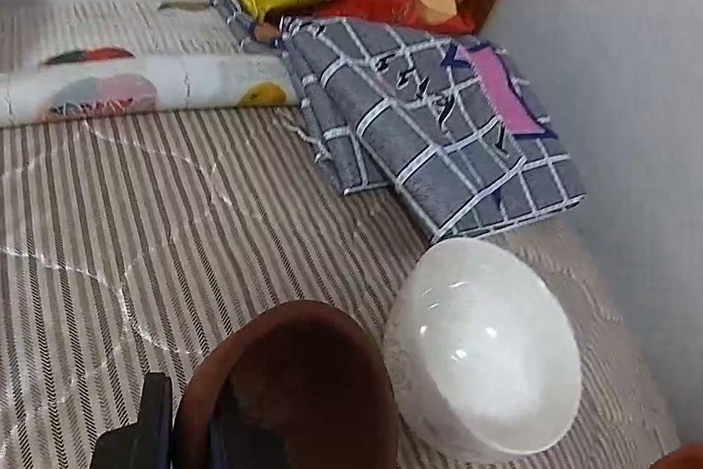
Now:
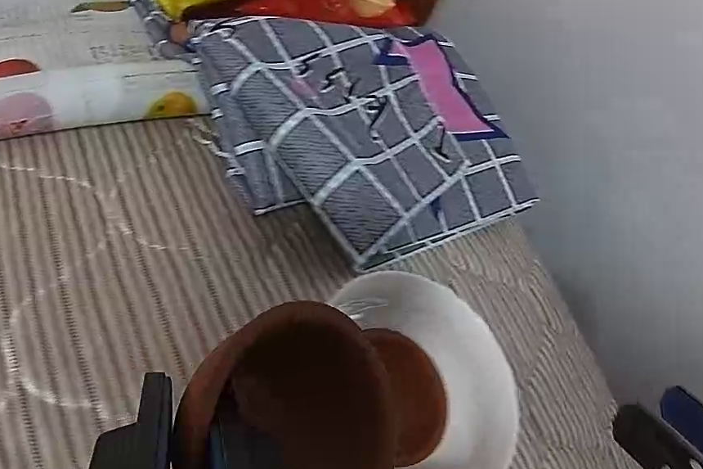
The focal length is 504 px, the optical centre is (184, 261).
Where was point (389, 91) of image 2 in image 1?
[455, 90]
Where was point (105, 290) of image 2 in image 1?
[212, 252]
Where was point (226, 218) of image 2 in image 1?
[315, 196]
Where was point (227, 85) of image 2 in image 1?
[317, 76]
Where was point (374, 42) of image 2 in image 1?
[441, 46]
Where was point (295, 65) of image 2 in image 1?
[374, 62]
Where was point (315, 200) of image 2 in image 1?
[399, 180]
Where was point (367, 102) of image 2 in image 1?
[436, 100]
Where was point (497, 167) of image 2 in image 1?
[549, 164]
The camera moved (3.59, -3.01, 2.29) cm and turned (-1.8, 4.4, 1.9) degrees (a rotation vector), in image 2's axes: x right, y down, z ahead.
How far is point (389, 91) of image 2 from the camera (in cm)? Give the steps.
Match in image 1: (455, 90)
Lens distortion: too large to triangulate
Depth by eye ≈ 34.9 cm
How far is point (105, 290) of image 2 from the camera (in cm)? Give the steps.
Match in image 1: (212, 252)
Lens distortion: small
Corrected for the turn = (212, 252) rotated by (1.8, -4.4, -1.9) degrees = (173, 236)
Disparity in x = 173 − 105 = 68 px
Pixels from centre = 173 − 184 = -11 px
Depth = (focal length × move right − pixels from centre × move ahead) / disparity = (504 × 3.59 − (-11) × 2.29) / 68 = (1809.36 − (-25.19)) / 68 = 1834.55 / 68 = 27.0 cm
